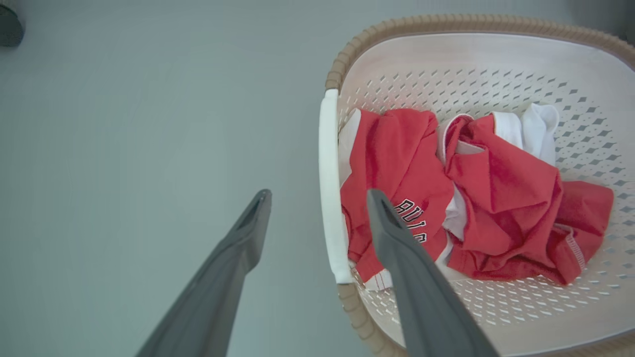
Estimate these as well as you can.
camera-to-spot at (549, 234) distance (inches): 8.8
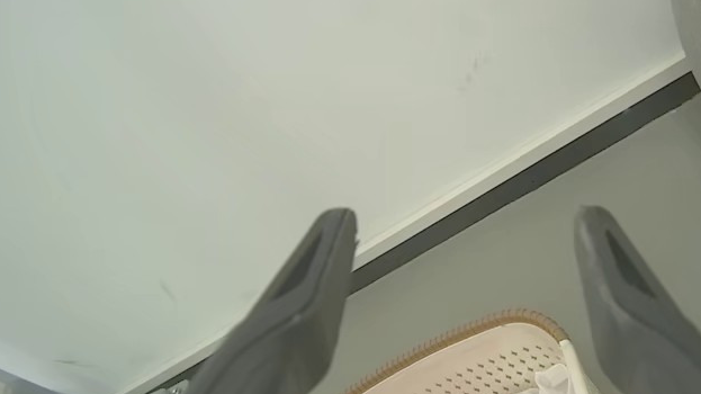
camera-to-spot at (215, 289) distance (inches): 36.3
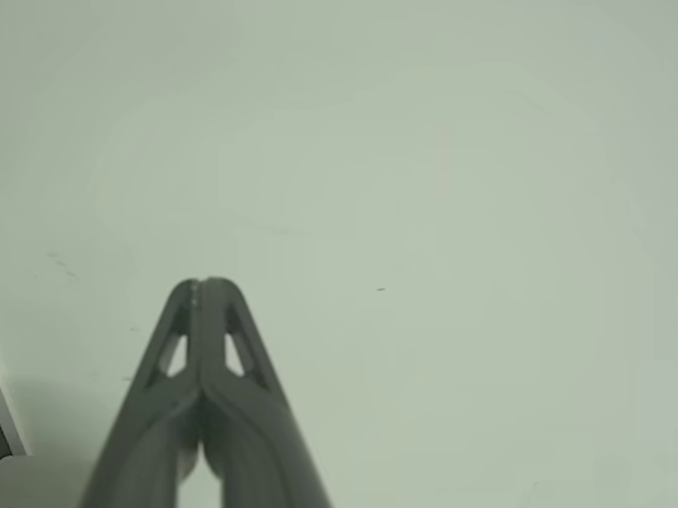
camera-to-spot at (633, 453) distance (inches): 32.6
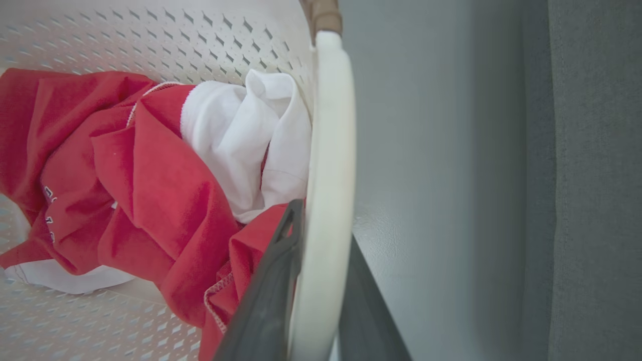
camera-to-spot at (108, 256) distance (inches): 6.3
